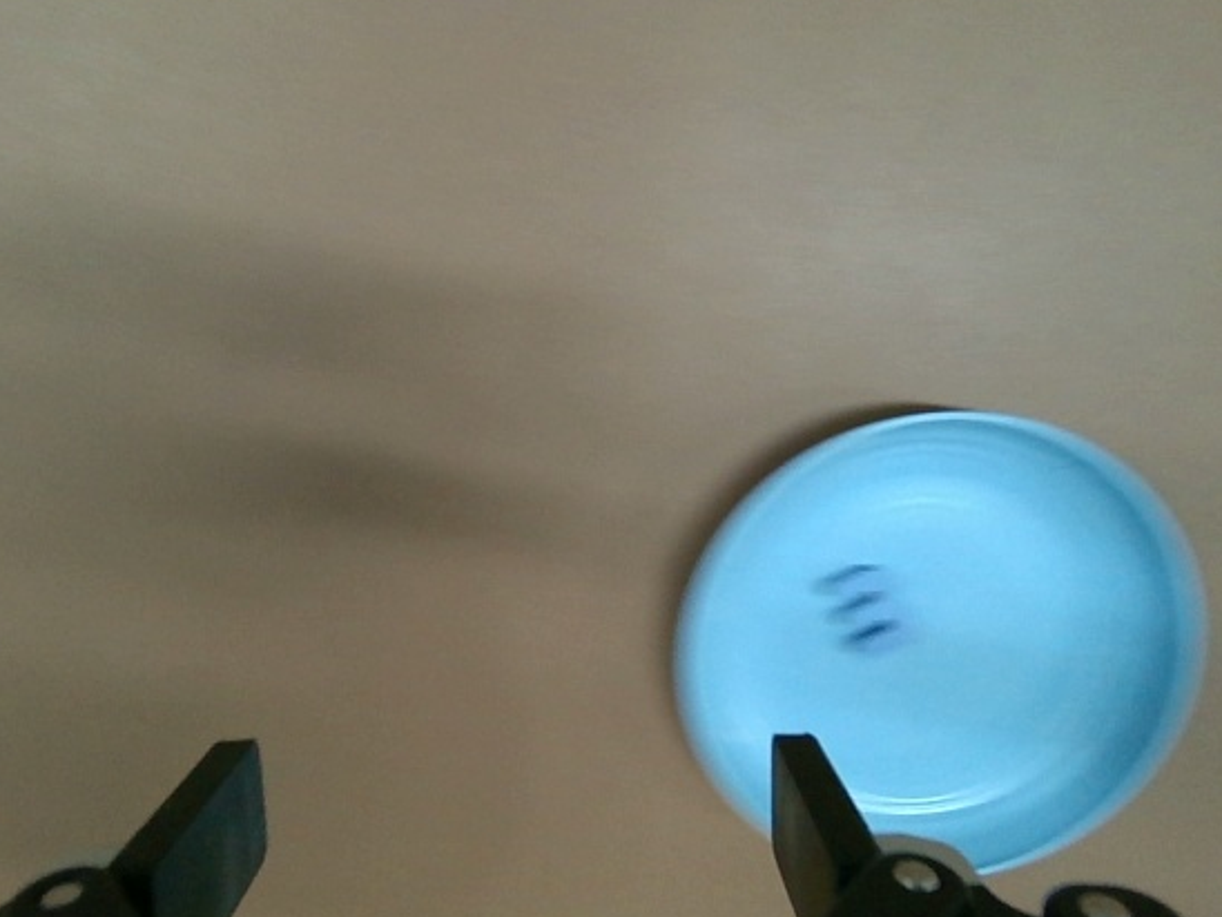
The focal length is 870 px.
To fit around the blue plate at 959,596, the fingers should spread 197 mm.
